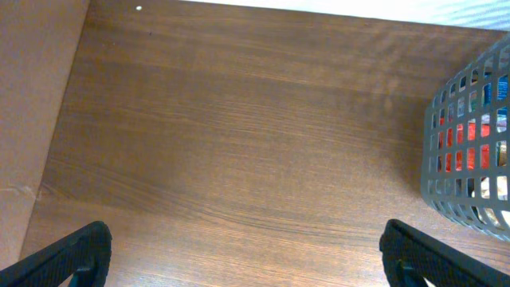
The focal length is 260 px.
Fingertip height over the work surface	14.2 in.
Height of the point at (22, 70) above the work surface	3.7 in.
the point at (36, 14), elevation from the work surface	3.7 in.
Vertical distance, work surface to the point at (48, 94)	1.3 in.
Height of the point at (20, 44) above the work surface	4.2 in.
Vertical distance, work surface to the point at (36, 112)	1.8 in.
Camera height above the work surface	18.1 in.
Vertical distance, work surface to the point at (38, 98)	2.0 in.
